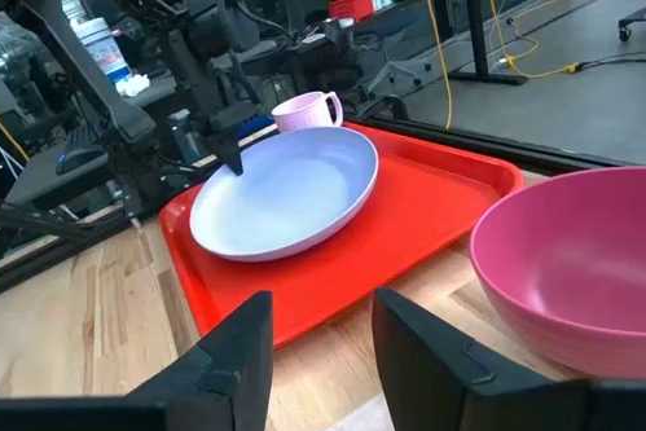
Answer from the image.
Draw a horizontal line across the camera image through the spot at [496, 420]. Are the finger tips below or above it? above
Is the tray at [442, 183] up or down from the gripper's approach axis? down
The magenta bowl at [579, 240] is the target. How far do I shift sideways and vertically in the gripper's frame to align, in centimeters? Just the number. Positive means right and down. [20.2, 5.3]
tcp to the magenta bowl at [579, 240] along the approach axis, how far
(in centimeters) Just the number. 18.1
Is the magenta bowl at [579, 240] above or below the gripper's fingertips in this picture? above
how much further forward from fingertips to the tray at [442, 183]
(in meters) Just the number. 0.386
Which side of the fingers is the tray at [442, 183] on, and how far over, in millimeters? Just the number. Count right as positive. 177
